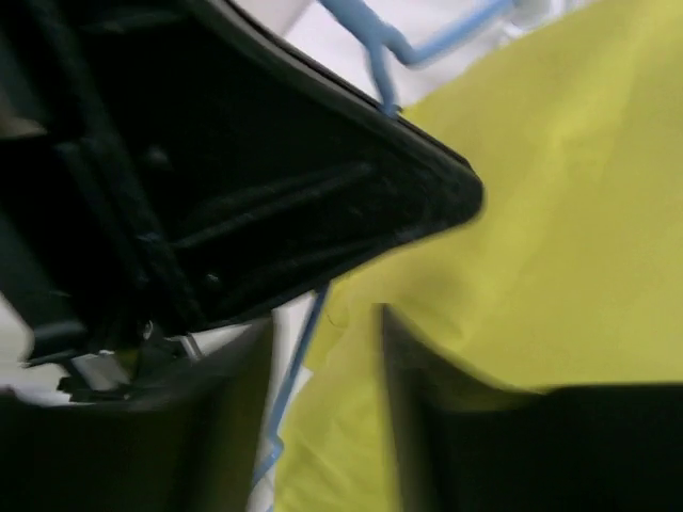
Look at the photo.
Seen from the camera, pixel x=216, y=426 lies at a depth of 71 millimetres.
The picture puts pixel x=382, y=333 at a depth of 116 millimetres.
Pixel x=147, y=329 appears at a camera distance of 95 millimetres.
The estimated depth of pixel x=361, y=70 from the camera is 543 millimetres.
